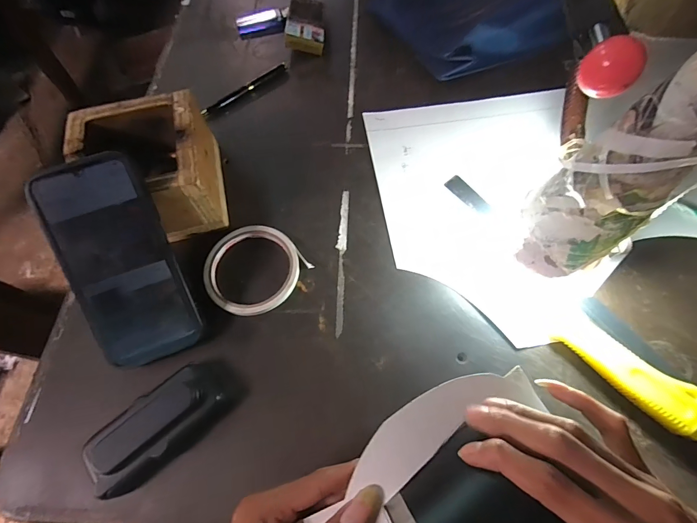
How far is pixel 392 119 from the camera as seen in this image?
42.6 centimetres

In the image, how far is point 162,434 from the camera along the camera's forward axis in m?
0.271

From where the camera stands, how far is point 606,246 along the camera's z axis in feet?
0.813

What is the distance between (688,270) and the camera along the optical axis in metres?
0.345

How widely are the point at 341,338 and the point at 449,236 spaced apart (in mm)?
153

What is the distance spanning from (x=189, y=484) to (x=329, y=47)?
528mm

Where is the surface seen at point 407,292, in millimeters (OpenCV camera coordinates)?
(56, 30, 338)

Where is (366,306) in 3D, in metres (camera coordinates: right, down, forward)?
(0.017, 0.043, 0.334)

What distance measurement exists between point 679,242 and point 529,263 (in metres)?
0.195

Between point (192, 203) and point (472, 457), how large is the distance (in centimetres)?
29.7

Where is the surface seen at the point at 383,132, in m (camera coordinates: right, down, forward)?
(0.041, -0.153, 0.419)

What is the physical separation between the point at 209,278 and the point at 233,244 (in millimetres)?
44

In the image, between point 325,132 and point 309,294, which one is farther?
point 325,132

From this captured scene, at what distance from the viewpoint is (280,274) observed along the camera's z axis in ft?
1.153

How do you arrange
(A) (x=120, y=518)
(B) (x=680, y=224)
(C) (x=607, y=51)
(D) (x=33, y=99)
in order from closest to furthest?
(C) (x=607, y=51) < (A) (x=120, y=518) < (B) (x=680, y=224) < (D) (x=33, y=99)

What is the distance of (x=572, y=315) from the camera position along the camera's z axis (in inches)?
12.77

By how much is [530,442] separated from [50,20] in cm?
245.8

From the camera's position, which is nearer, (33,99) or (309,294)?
(309,294)

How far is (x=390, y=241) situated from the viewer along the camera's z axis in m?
0.361

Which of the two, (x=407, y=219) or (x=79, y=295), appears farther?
(x=407, y=219)

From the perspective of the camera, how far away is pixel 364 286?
0.342 meters

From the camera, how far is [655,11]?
199 mm

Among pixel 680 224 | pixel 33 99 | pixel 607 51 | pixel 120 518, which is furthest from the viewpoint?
pixel 33 99
